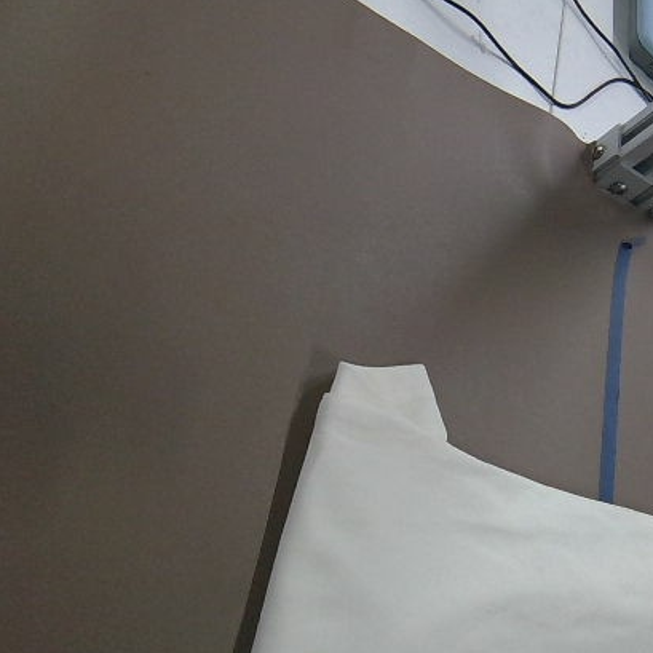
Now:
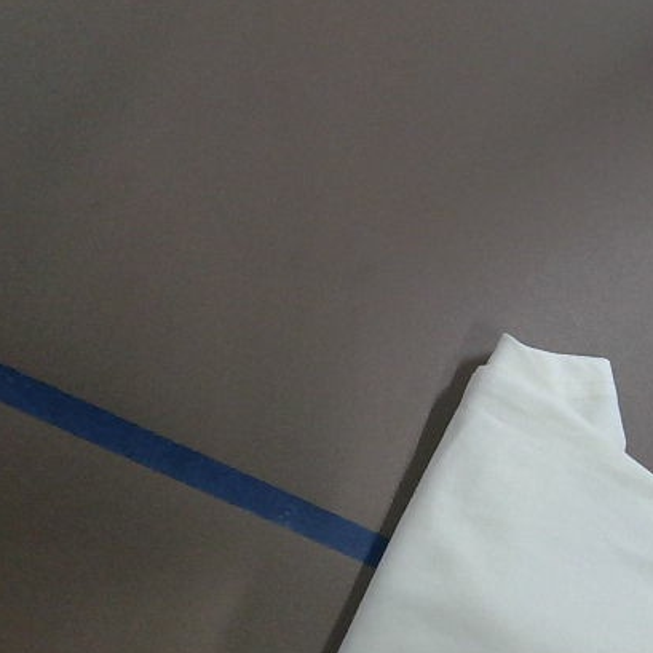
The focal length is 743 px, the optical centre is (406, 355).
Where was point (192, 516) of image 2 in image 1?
out of view
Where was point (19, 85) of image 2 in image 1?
out of view
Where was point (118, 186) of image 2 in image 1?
out of view
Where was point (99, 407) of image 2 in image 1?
out of view
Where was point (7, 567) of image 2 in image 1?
out of view
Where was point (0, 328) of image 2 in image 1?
out of view
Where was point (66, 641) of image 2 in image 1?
out of view
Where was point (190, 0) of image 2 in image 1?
[27, 309]
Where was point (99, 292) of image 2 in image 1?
out of view
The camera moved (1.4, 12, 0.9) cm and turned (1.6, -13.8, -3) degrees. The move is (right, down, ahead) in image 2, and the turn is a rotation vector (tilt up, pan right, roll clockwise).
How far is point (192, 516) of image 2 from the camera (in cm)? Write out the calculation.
Same point in image 1: out of view, so can't triangulate
Depth by eye ≈ 21.7 cm
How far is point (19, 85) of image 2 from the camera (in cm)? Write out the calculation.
Same point in image 1: out of view, so can't triangulate
Depth by eye ≈ 24.7 cm
